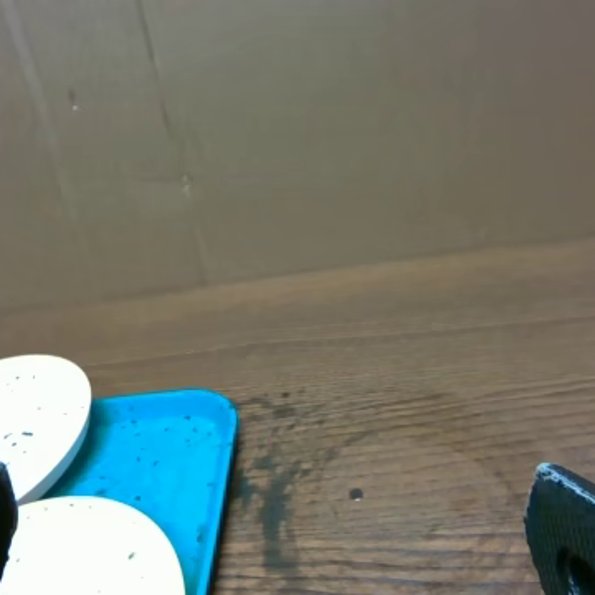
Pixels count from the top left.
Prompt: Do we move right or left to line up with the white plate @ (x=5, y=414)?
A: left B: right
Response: A: left

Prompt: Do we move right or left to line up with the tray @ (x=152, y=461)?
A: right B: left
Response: B: left

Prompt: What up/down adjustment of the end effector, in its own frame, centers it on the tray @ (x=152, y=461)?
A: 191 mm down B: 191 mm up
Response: A: 191 mm down

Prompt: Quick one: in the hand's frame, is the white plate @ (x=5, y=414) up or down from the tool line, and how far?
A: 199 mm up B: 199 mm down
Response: B: 199 mm down

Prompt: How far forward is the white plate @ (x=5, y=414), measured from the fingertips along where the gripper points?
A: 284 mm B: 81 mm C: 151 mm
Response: A: 284 mm

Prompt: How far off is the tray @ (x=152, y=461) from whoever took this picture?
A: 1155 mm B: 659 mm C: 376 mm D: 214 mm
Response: C: 376 mm

